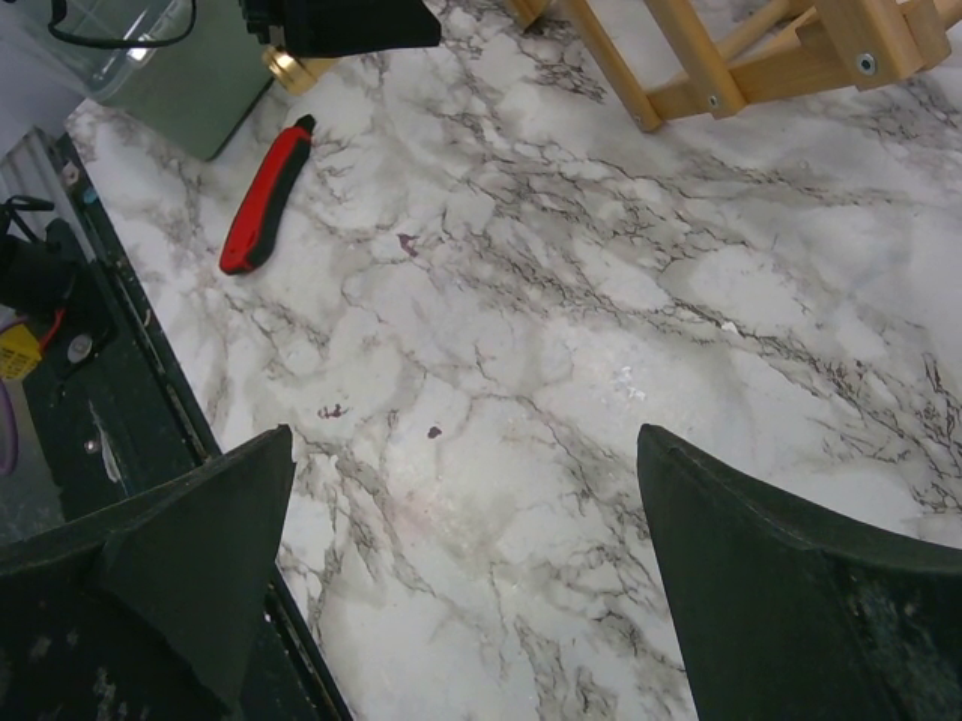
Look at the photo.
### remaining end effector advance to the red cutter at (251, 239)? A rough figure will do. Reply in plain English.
For the fingertips to be even with the red cutter at (251, 239), the arm must advance 30cm.

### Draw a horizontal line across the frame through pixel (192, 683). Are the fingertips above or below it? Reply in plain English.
The fingertips appear above pixel (192, 683) in the frame.

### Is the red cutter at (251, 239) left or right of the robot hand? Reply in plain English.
In this image, the red cutter at (251, 239) sits on the gripper's left.

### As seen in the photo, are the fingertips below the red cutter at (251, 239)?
Yes.

